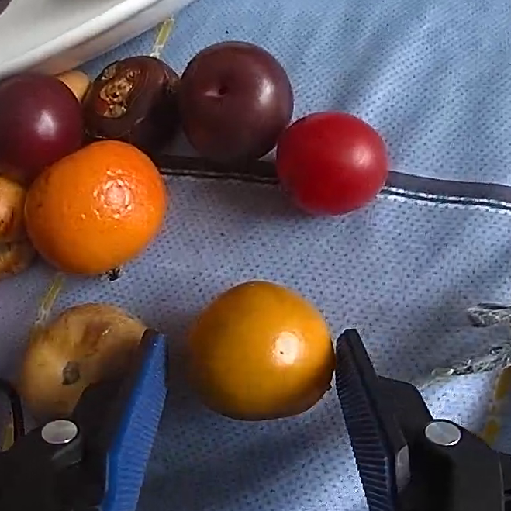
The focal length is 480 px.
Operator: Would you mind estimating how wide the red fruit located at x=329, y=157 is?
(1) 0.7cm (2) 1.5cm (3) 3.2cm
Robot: (3)
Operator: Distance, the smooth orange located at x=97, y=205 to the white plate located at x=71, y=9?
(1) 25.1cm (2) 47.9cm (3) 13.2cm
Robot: (3)
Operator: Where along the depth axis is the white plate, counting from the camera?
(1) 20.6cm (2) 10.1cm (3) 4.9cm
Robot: (1)
